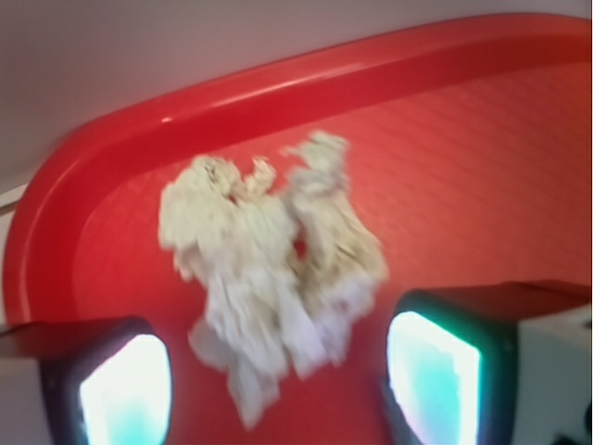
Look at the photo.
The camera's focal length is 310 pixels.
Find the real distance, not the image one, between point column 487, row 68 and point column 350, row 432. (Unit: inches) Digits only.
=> 6
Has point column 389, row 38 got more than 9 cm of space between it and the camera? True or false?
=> true
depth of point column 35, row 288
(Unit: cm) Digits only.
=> 11
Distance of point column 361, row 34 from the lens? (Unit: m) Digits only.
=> 0.12
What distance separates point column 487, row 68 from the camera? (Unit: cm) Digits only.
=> 13
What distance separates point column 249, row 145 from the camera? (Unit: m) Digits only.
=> 0.12
